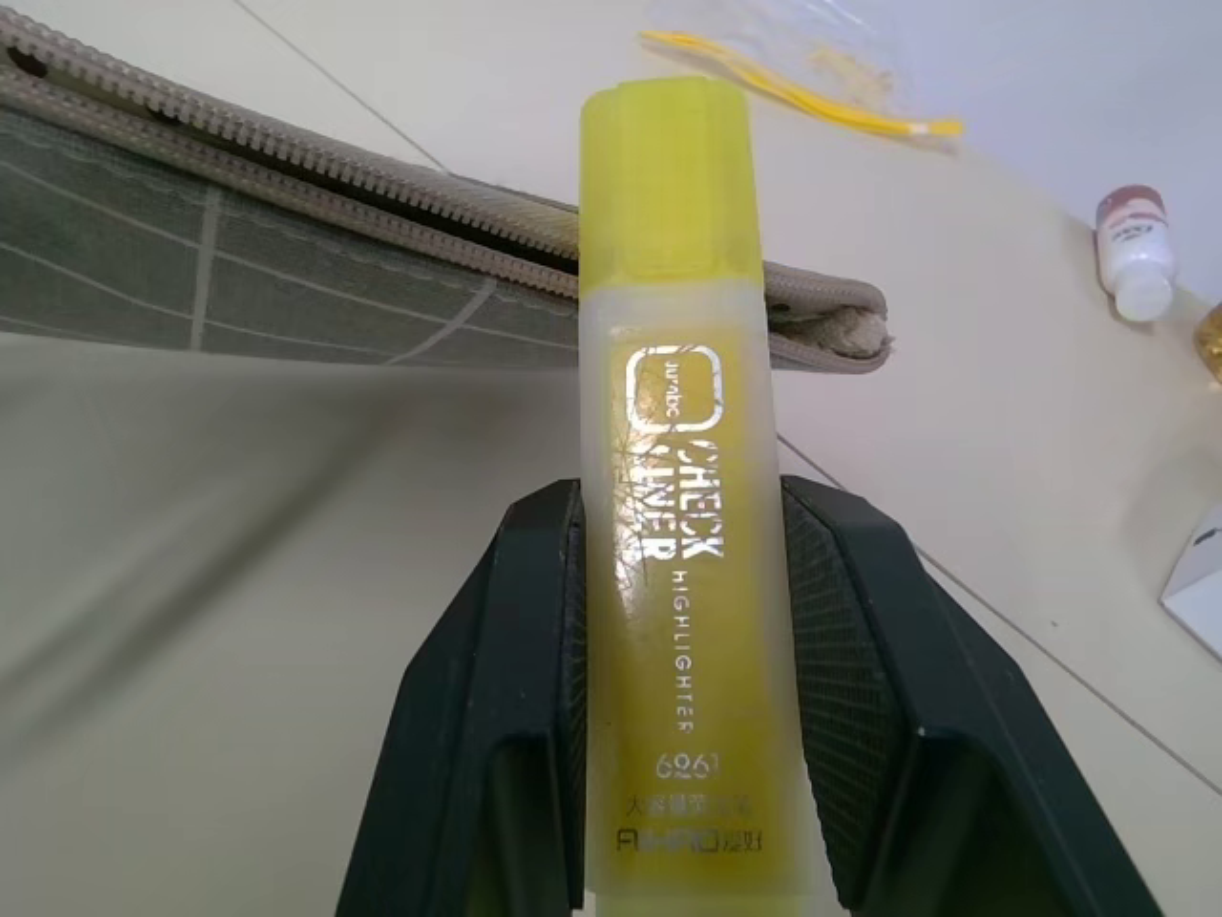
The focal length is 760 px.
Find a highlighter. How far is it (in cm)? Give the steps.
Location: (680, 497)
Edge pixels: (583, 499), (780, 496)
Apparent size = sqrt((780 - 583)^2 + (499 - 496)^2) = 197 px
Real size ≈ 2.3 cm
Depth = focal length * real size / apparent size = 760 * 2.3 / 197 = 8.9 cm
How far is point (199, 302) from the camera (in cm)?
11.7
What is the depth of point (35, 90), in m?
0.076
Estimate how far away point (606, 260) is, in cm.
9.6
